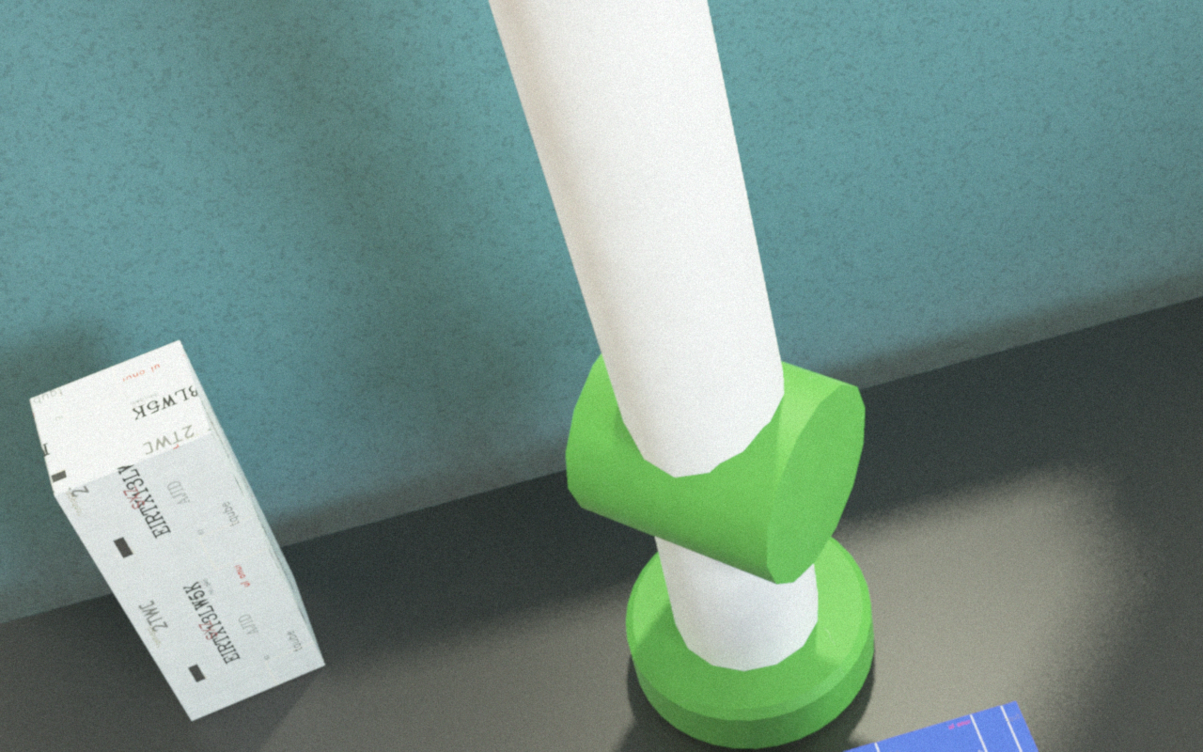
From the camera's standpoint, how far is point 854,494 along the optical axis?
107.3 centimetres

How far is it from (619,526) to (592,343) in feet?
0.35

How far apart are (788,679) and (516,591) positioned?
174mm

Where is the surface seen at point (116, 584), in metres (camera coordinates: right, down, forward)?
(-0.233, 0.100, 0.952)

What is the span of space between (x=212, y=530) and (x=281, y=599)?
7.0cm

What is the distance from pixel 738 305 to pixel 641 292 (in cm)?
4.5

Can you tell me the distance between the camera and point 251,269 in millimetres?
1024

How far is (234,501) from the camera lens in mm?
944

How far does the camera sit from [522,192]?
1.02 meters

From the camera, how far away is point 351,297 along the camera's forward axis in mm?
1054

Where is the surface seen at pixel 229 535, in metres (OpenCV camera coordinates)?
(-0.179, 0.077, 0.958)

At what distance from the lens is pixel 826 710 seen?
0.97 meters

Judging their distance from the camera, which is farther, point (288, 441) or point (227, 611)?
point (288, 441)

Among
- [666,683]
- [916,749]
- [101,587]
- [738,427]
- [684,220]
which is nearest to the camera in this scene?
[684,220]

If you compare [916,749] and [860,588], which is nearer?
[916,749]

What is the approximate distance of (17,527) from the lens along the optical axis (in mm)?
1130

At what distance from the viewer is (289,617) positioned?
3.337 feet

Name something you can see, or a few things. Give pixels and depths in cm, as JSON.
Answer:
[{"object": "box", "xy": [176, 529], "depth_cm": 94.2}]
